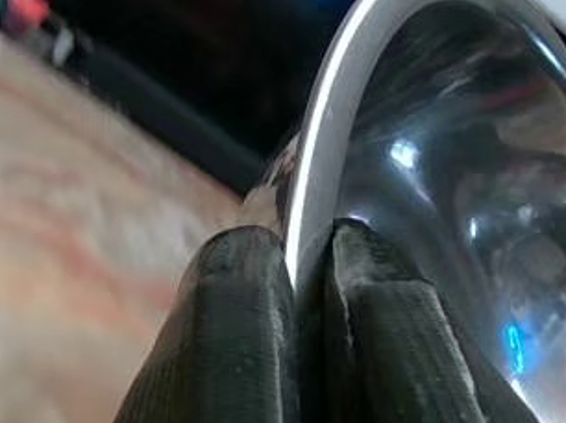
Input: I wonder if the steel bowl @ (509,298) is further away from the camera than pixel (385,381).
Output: yes
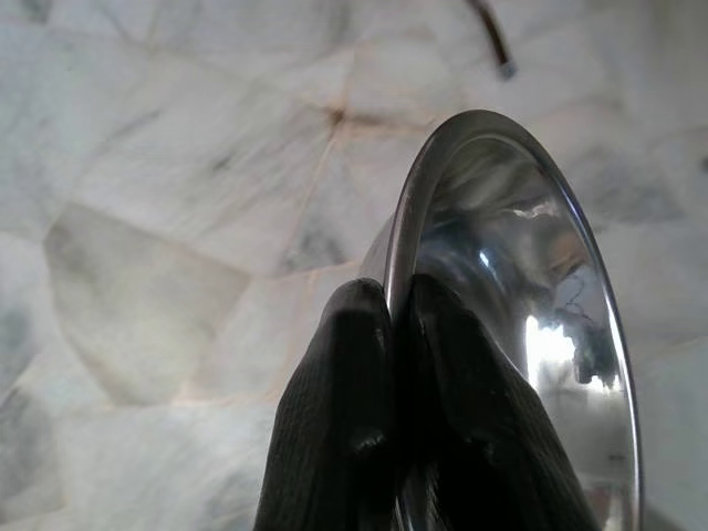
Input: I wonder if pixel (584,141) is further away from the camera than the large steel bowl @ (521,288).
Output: yes
